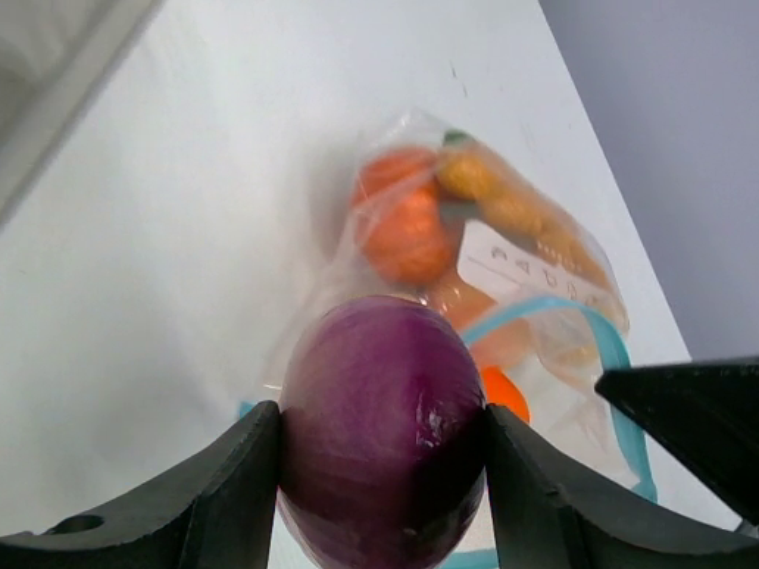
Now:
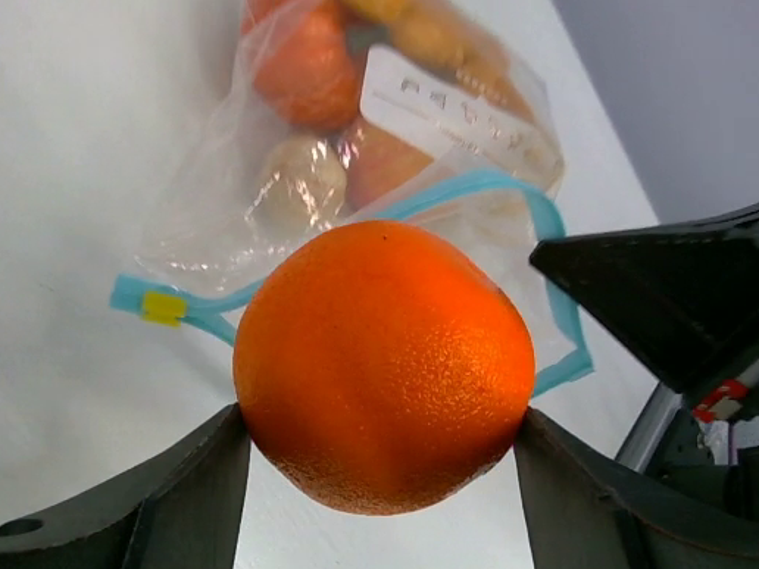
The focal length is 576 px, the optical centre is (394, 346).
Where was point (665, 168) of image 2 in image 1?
hidden
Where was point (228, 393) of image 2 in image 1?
hidden
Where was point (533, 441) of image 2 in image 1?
on the gripper
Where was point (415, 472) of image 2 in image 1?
moved
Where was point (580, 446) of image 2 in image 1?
on the gripper
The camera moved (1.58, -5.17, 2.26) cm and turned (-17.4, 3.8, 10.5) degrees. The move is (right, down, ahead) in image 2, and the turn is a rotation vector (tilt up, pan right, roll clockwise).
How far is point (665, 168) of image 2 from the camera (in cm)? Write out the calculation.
Same point in image 1: hidden, so can't triangulate
Depth by eye ≈ 64.1 cm
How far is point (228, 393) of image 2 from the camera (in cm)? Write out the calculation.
Same point in image 1: hidden, so can't triangulate
Depth by eye ≈ 28.5 cm
